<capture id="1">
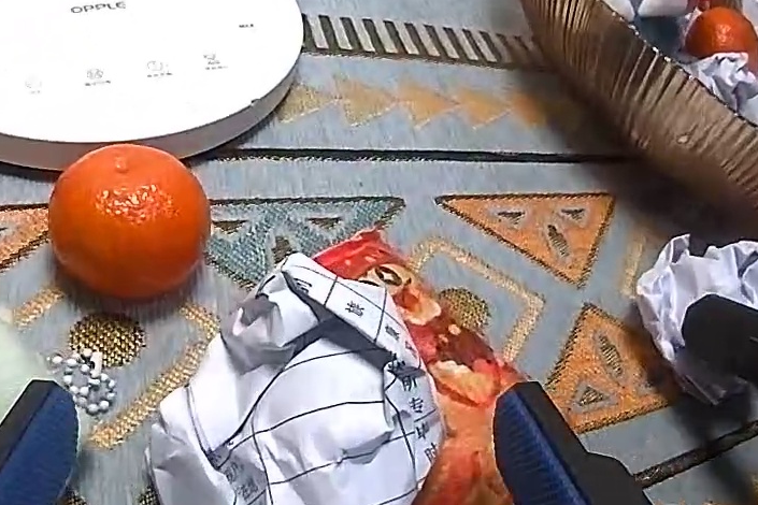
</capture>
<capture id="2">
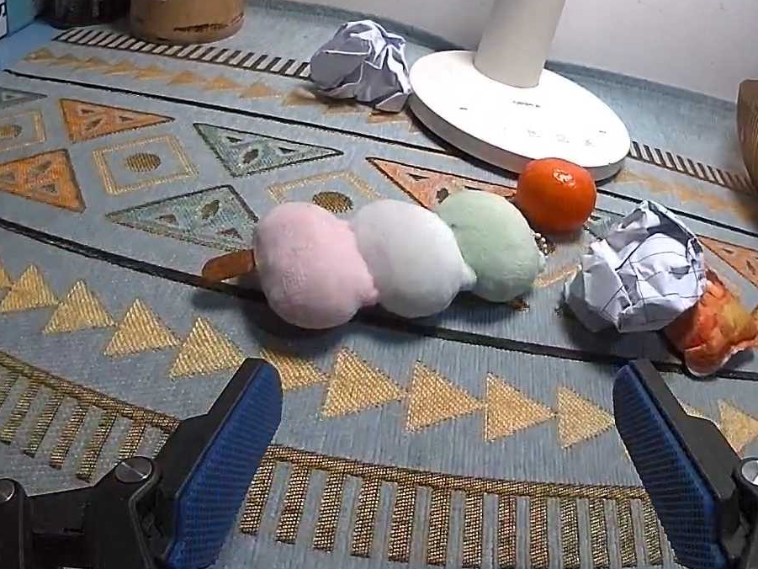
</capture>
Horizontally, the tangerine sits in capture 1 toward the left.
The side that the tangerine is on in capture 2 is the right.
